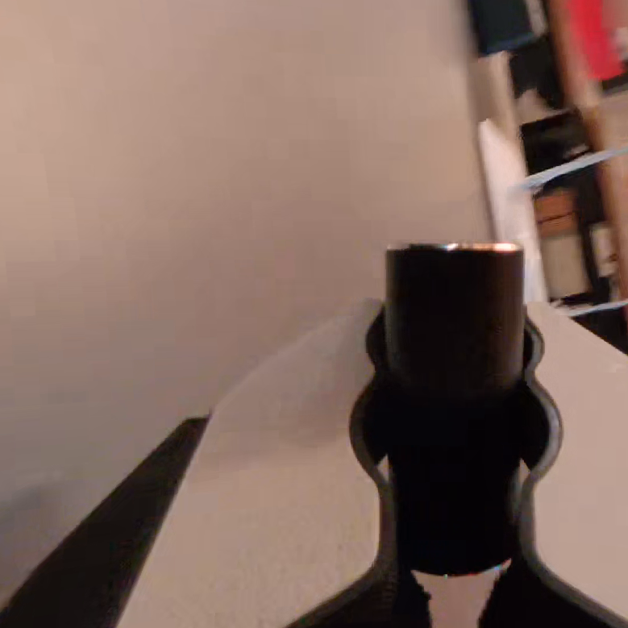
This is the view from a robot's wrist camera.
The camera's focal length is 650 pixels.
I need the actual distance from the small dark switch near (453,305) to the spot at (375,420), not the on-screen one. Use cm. 2.2 centimetres
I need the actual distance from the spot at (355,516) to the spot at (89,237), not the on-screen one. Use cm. 13.5 centimetres
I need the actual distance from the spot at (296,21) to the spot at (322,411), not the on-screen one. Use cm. 26.6 centimetres
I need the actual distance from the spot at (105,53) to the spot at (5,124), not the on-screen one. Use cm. 4.6 centimetres
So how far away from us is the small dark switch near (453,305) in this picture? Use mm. 93 millimetres
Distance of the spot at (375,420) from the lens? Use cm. 10.0 centimetres
